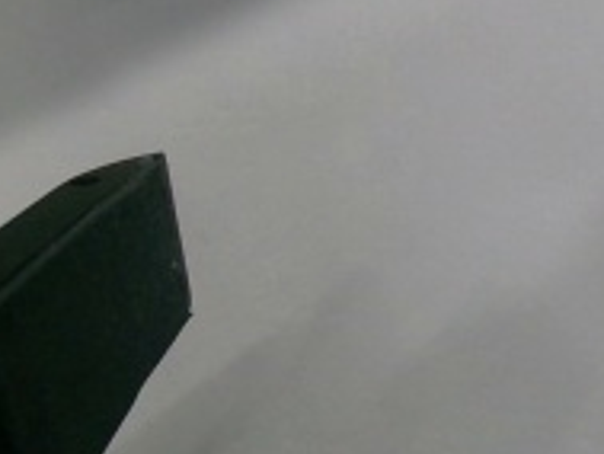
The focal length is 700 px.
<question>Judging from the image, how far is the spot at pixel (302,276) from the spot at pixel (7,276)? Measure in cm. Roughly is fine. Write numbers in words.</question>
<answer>seven centimetres</answer>
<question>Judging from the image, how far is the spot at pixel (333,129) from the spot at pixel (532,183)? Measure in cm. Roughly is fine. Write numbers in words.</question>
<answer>four centimetres</answer>
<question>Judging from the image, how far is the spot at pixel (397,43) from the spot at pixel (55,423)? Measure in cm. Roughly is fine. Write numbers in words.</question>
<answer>twelve centimetres</answer>
